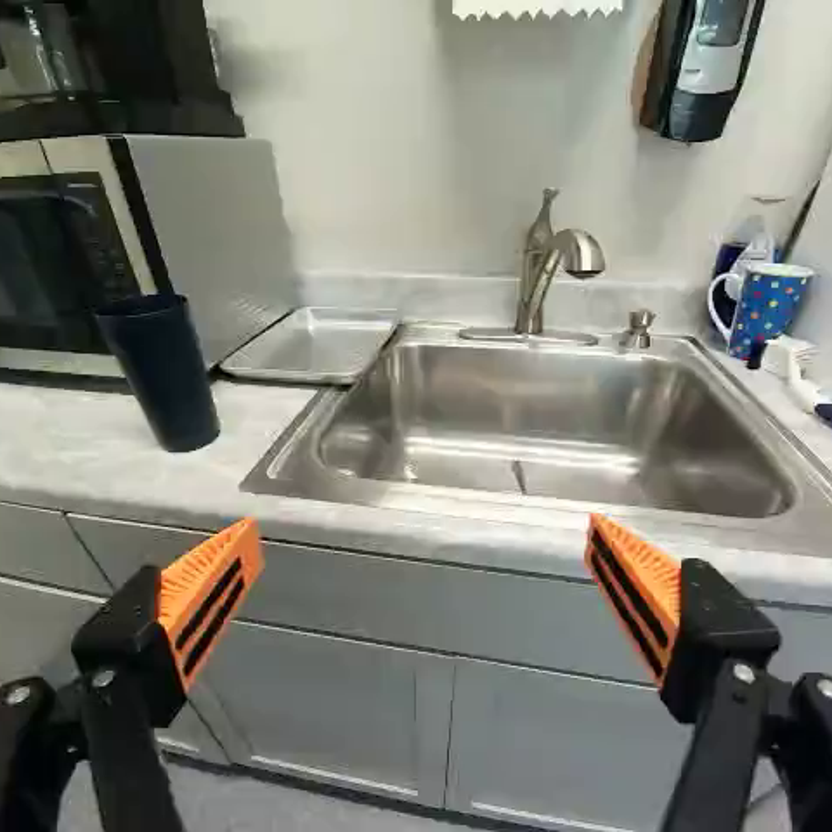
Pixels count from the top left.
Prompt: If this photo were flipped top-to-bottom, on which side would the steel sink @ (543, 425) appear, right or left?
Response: right

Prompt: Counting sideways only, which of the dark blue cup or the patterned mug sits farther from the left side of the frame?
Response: the patterned mug

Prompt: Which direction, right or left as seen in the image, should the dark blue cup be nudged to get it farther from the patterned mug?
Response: left

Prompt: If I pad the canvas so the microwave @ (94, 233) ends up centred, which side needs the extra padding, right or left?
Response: left

